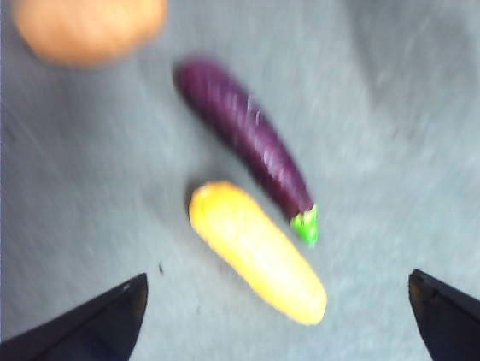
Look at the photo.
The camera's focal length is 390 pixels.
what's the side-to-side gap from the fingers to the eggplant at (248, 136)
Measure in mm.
23 millimeters left
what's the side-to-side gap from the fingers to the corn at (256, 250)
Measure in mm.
16 millimeters left
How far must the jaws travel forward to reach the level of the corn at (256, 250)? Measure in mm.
around 120 millimeters
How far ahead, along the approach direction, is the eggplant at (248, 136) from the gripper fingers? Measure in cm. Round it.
around 17 centimeters
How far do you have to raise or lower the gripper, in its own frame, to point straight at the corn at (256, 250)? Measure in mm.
48 millimeters down
